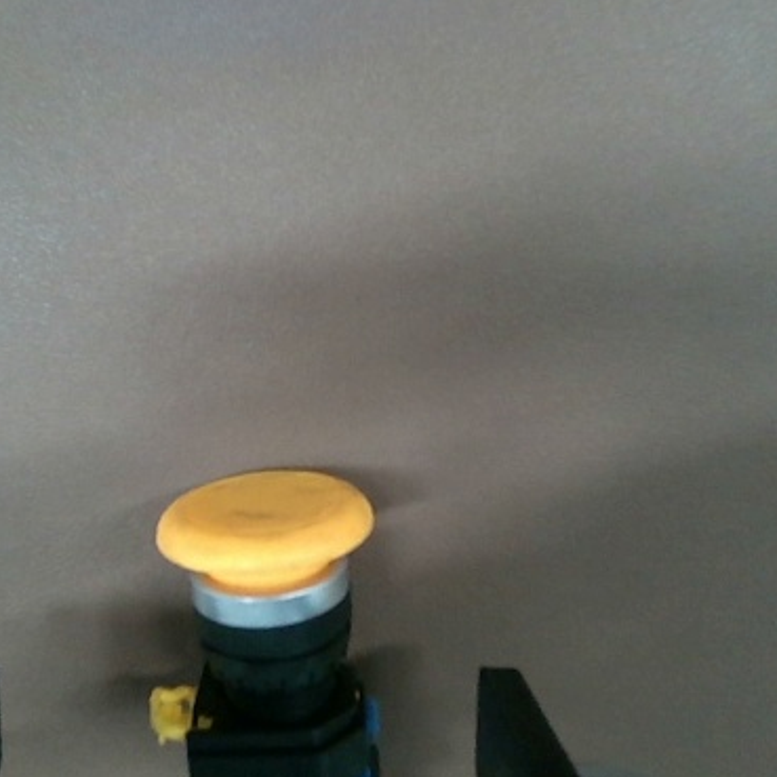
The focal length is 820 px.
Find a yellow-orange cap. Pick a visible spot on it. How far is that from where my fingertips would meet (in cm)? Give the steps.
Where the fingertips would meet: pixel (246, 685), depth ≈ 16.4 cm
Yellow-orange cap: pixel (264, 531), depth ≈ 14.1 cm
Forward = object depth - fingertip depth = 14.1 - 16.4 = -2.3 cm
Right of the fingertips ≈ 0.5 cm
Down from the fingertips ≈ -3.5 cm
Total distance = √(forward² + right² + down²) = √((-2.3)² + 0.5² + (-3.5)²) = 4.2 cm
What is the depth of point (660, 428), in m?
0.160
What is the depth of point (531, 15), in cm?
15.0
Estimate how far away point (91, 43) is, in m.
0.153
